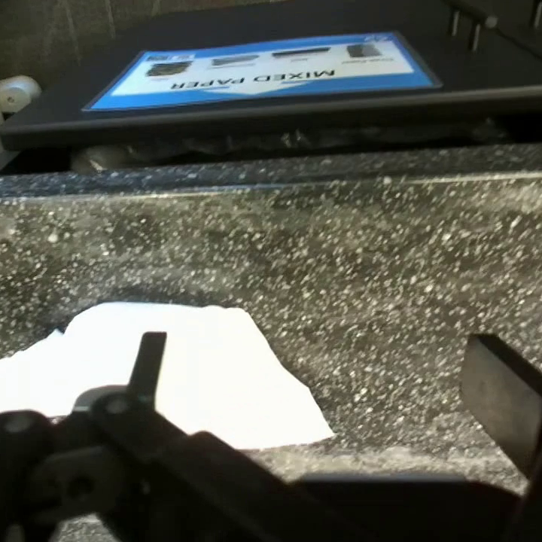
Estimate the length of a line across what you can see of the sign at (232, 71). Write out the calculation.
True size: about 28.6 cm
Opposite edges: (116, 80), (417, 59)
Size in pixels = sqrt((417 - 116)^2 + (80 - 59)^2) = 302 px
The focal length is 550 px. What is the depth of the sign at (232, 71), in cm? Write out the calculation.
Depth = focal length * true size / size in pixels = 550 * 28.6 / 302 = 52.1 cm
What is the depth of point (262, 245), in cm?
29.2
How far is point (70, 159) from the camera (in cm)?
48.7
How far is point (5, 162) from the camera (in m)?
0.456
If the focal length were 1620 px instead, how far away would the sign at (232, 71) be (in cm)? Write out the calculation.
Depth = focal length * true size / size in pixels = 1620 * 28.6 / 302 = 153.4 cm
